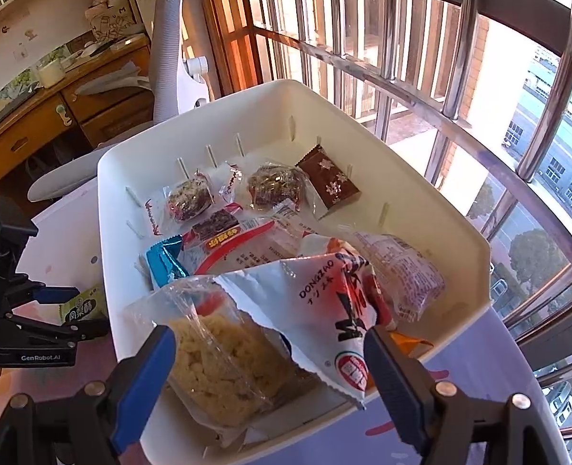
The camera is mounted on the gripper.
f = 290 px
- point-to-point distance the white Dongzao bag at (326, 304)–the spot at pixel (281, 422): 3 in
- the white Dongzao bag at (326, 304) depth from viewpoint: 5 in
- viewer distance to the spot at pixel (113, 383): 3 in
- camera-to-spot at pixel (483, 289) distance: 7 in
- greater camera distance (the spot at pixel (281, 422), the spot at pixel (98, 319)): The spot at pixel (98, 319)
- the spot at pixel (212, 57) range from camera: 29 in
- lens-to-spot at pixel (518, 240) distance: 11 in
